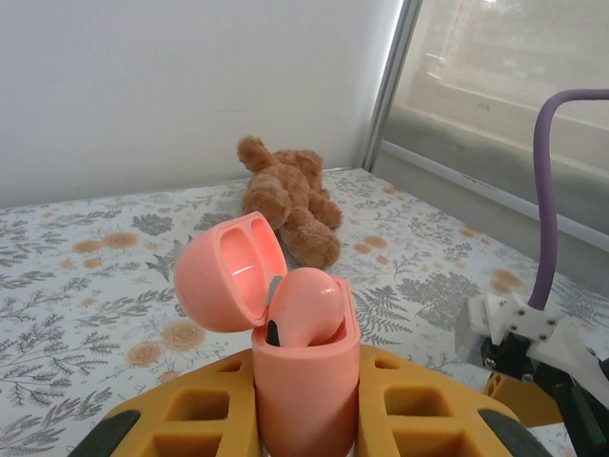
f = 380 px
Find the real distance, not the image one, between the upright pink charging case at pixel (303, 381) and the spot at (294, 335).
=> 0.8 cm
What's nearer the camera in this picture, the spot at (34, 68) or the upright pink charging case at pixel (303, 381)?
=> The upright pink charging case at pixel (303, 381)
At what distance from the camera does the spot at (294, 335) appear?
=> 7.1 cm
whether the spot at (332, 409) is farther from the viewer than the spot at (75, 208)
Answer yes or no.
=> No
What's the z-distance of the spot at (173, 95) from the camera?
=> 64.3 cm
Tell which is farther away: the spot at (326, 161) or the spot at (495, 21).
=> The spot at (326, 161)
